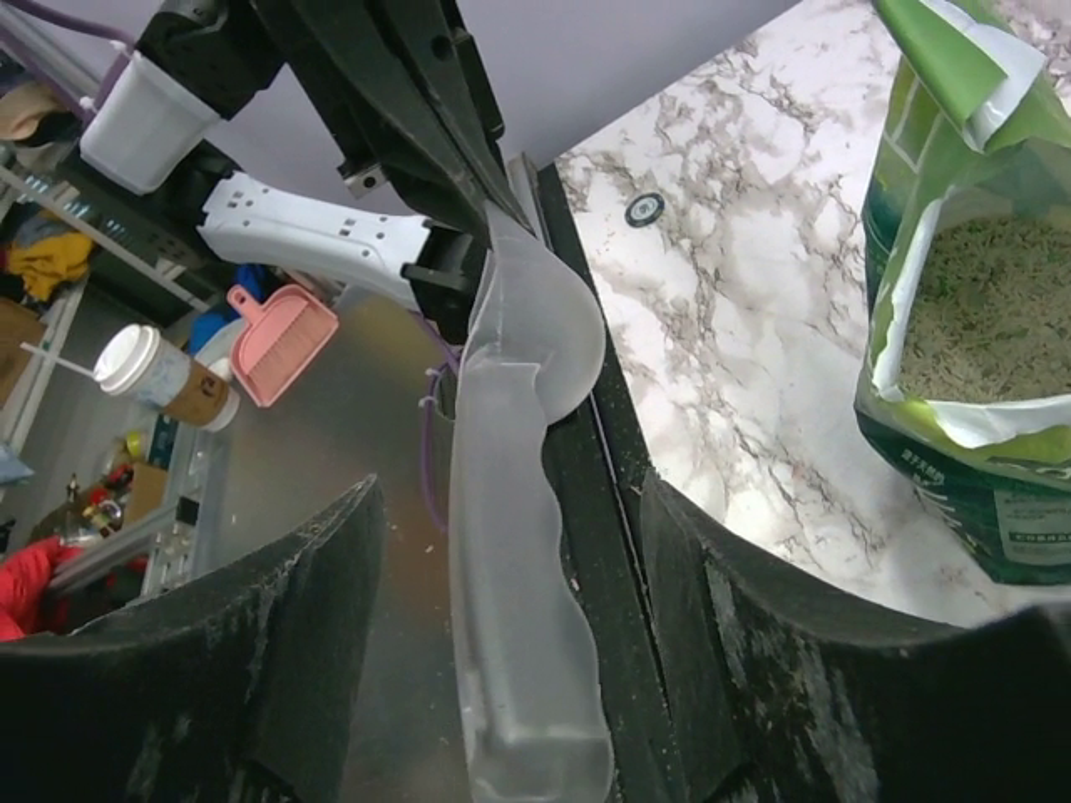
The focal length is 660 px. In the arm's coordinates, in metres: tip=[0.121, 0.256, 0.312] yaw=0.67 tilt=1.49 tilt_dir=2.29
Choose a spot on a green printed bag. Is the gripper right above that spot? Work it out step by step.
Green printed bag: pixel (964, 380)
Spot straight below the gripper: (513, 491)
Gap right in the picture ≈ 0.129 m
Gap up in the picture ≈ 0.135 m
Picture right, in the arm's axes = (cos(yaw), sin(yaw)) = (cos(0.67), sin(0.67)) = (0.784, 0.621)
Picture up, in the arm's axes = (-sin(yaw), cos(yaw)) = (-0.621, 0.784)
Move = gap right × picture right + gap up × picture up = 0.129 × (0.784, 0.621) + 0.135 × (-0.621, 0.784) = (0.017, 0.186) m
New position = tip + move = (0.121, 0.256) + (0.017, 0.186) = (0.138, 0.442) m
Length of the move = √(0.017² + 0.186²) = 0.187 m
Lined up (within 0.02 m)? 0.187 ≥ 0.02, so no
